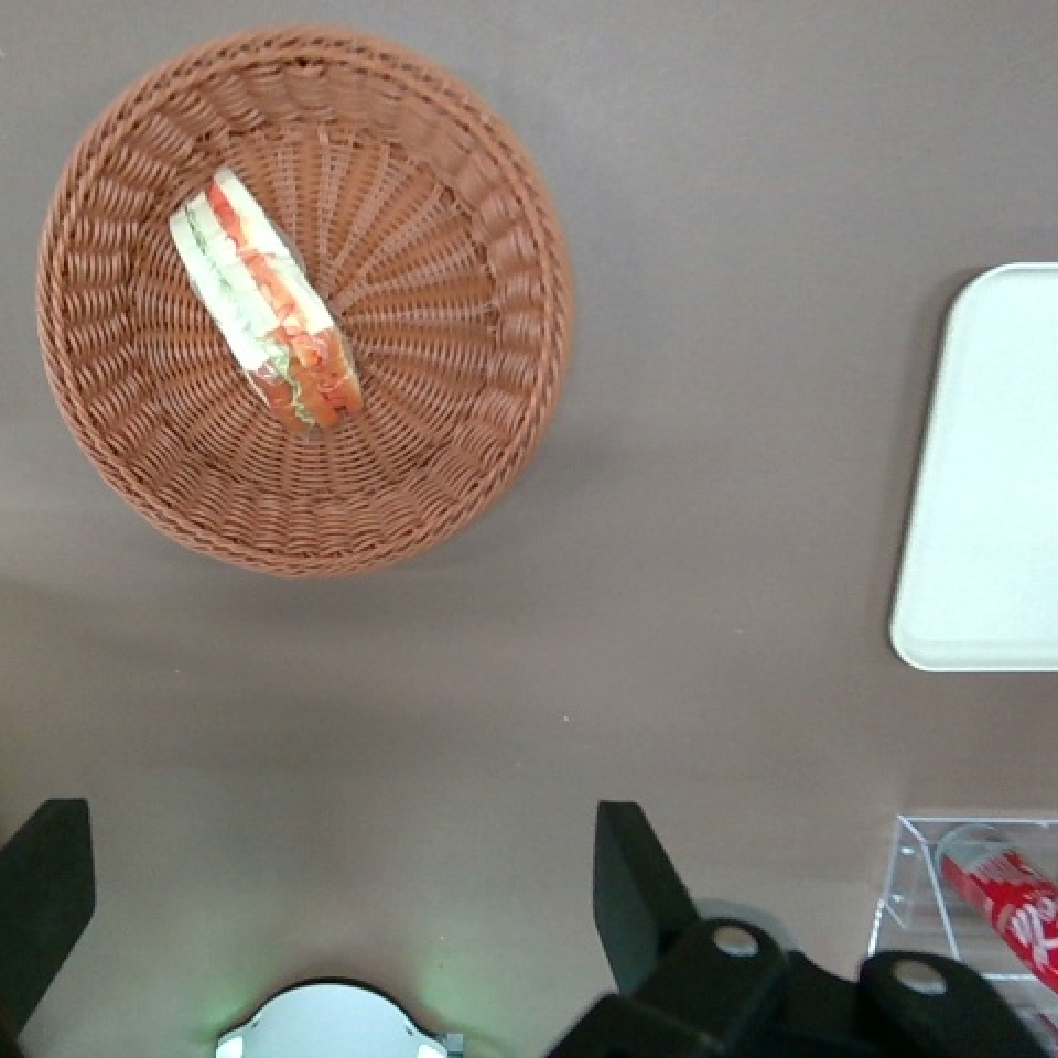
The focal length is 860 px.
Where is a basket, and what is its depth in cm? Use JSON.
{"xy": [404, 192], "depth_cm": 48.9}
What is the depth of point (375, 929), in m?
0.663
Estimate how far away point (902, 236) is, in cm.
49.9
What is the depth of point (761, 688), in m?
0.593
